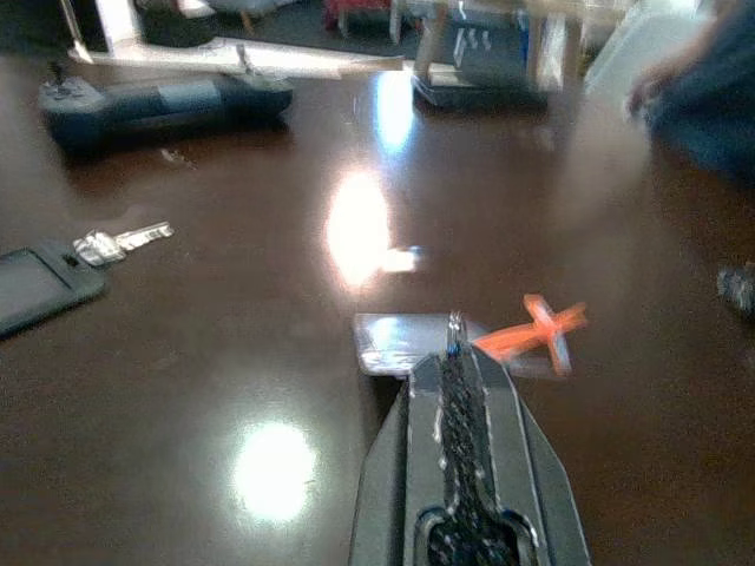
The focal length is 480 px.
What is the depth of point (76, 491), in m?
0.164
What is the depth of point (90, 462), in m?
0.173
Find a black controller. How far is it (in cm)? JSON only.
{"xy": [85, 114], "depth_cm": 34.7}
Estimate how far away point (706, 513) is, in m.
0.179
